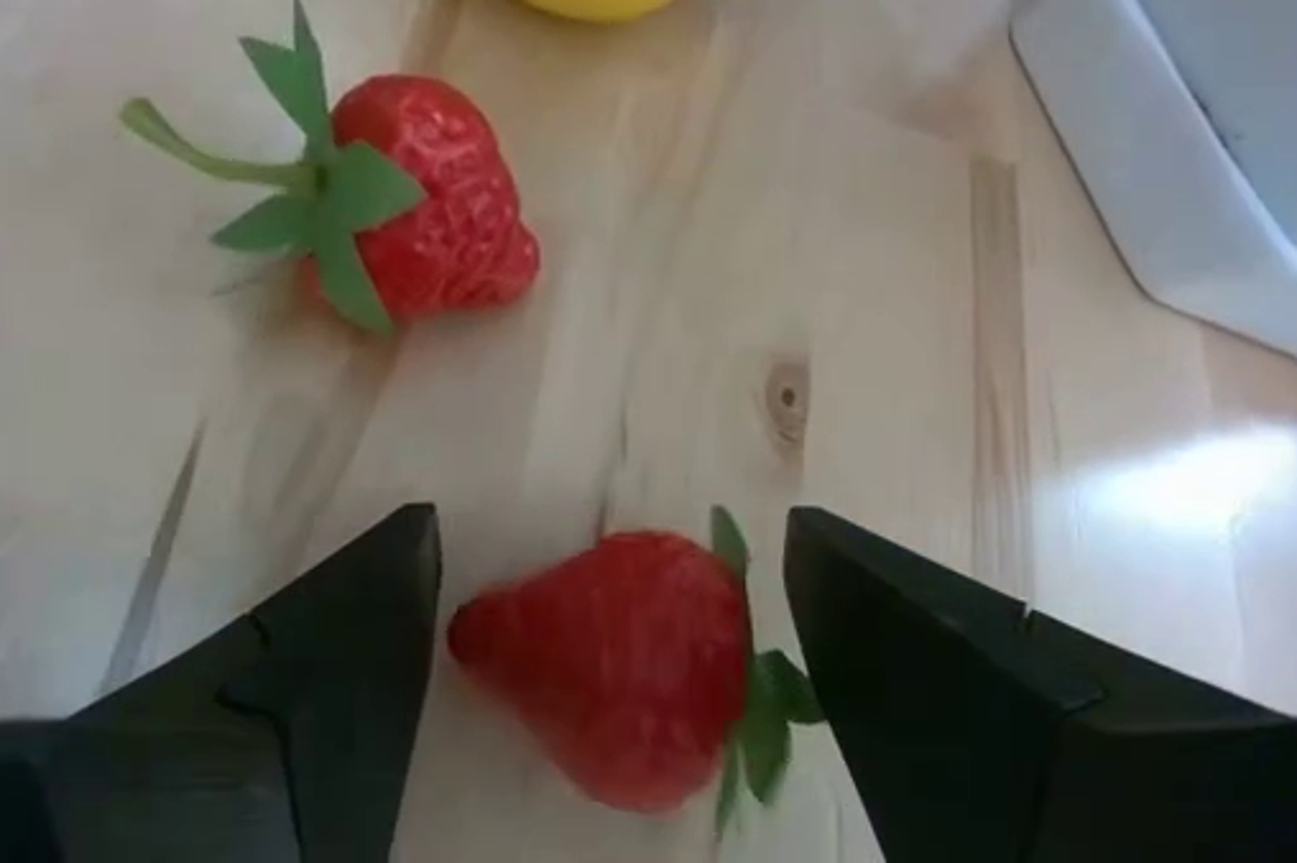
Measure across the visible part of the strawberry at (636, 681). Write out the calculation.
True span ≈ 3.1 cm
Endpoints: (578, 555), (689, 796)
Span in the image = sqrt((689 - 578)^2 + (796 - 555)^2) = 265 px
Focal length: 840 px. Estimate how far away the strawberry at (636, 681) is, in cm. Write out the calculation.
Depth = focal length * true span / span in the image = 840 * 3.1 / 265 = 9.8 cm
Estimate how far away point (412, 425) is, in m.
0.117
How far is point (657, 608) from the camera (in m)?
0.098
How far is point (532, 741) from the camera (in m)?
0.108
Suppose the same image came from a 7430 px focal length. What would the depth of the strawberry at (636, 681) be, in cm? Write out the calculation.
Depth = focal length * true span / span in the image = 7430 * 3.1 / 265 = 86.9 cm
